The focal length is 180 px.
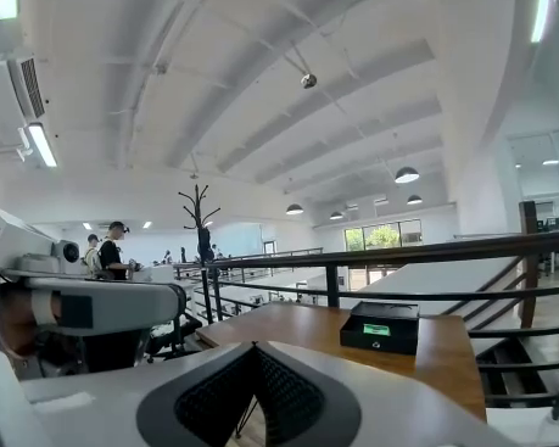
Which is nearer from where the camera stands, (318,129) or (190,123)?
(190,123)

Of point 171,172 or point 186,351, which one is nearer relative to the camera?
point 186,351

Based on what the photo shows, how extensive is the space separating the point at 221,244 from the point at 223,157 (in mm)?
2459

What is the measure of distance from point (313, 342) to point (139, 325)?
0.621 m

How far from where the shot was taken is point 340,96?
304.3 cm

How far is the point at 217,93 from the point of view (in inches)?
107.19

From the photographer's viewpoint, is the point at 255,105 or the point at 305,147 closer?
the point at 255,105

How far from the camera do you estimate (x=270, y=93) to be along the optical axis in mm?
3040

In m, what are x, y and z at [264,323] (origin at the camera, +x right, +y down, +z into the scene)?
(-0.062, 0.461, 0.769)

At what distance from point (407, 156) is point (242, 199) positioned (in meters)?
4.918

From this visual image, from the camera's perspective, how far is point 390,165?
5119 millimetres

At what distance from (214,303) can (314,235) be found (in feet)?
15.598

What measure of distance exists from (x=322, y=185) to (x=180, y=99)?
5.097 metres

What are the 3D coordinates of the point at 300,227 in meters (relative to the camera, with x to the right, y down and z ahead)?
(0.700, 0.115, 6.248)

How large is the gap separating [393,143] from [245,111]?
3.624m

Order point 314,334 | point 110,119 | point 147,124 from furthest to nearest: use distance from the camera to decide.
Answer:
1. point 147,124
2. point 110,119
3. point 314,334

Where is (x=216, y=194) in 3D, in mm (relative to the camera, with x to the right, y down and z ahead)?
(-1833, -892, 5243)

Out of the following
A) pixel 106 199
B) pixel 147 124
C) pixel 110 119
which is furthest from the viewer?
pixel 106 199

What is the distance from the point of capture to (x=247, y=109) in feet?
10.897

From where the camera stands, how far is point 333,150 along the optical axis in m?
4.689

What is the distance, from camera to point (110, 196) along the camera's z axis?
343.3cm

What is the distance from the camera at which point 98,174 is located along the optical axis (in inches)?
126.66

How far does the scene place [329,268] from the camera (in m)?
1.052
